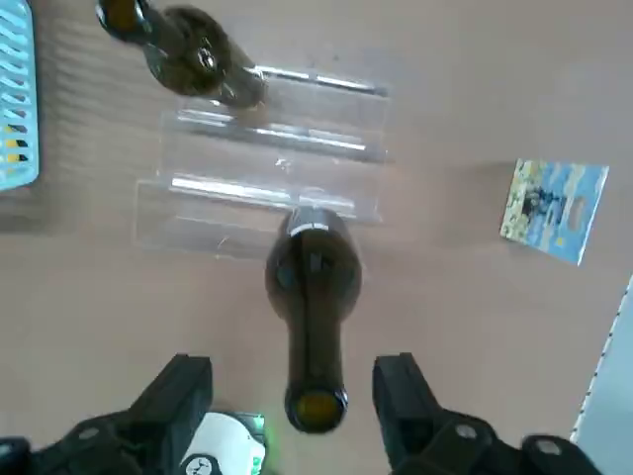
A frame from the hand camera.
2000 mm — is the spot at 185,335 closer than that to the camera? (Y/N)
Y.
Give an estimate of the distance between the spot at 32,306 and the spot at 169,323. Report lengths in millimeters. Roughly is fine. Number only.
223
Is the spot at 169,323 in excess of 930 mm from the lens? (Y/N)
N.
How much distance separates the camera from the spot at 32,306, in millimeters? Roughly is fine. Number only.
619
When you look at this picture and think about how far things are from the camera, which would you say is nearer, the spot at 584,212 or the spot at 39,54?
spot at 584,212
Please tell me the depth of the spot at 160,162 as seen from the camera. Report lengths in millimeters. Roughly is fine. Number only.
568
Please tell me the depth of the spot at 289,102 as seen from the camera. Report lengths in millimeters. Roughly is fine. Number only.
552
